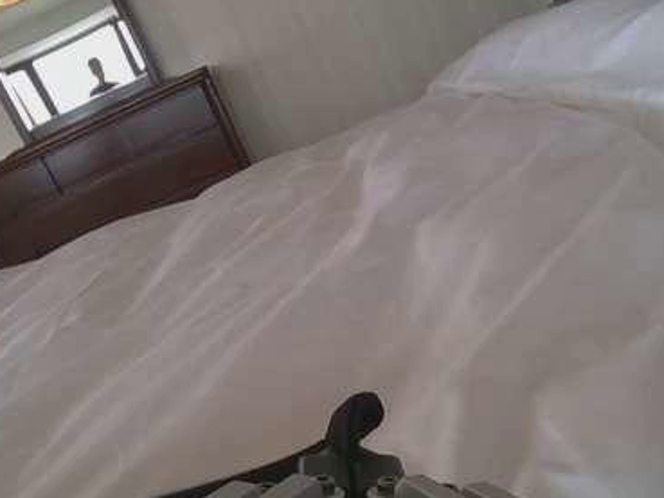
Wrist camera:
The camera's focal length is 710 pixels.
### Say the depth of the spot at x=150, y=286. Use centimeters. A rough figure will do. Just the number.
79

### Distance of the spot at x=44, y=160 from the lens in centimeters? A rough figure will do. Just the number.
284

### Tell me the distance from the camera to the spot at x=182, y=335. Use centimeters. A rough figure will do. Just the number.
57

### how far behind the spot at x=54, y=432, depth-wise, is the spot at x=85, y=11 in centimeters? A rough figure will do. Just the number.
266

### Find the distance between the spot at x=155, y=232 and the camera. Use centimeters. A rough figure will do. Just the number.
113

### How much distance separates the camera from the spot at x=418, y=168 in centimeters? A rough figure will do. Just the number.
73

